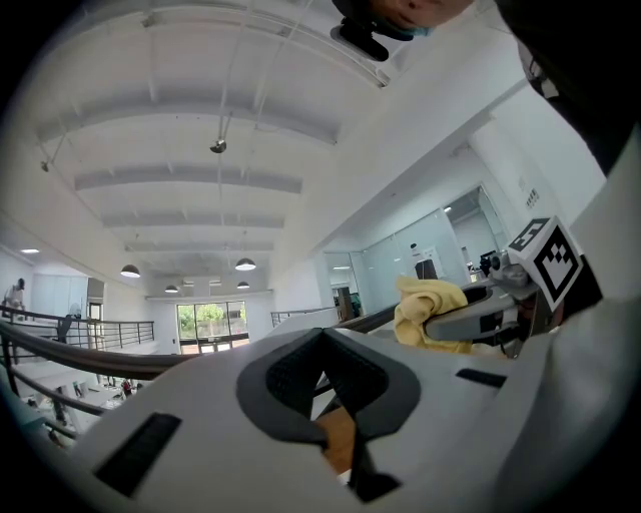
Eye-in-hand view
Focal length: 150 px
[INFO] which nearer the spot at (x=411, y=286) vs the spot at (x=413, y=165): spot at (x=411, y=286)
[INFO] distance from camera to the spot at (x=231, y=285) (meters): 5.30
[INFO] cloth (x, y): (x=426, y=306)
